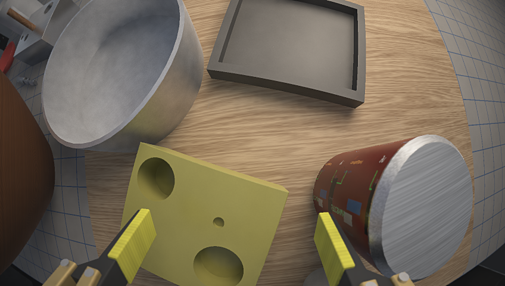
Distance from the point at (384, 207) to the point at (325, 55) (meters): 0.159
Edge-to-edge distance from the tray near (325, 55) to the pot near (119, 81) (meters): 0.008
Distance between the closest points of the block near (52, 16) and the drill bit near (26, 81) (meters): 0.023
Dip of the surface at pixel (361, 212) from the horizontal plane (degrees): 90
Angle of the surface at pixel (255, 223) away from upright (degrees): 90
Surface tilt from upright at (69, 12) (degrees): 0
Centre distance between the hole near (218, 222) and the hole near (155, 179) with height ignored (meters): 0.054
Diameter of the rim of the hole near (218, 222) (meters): 0.008
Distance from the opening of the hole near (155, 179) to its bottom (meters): 0.030
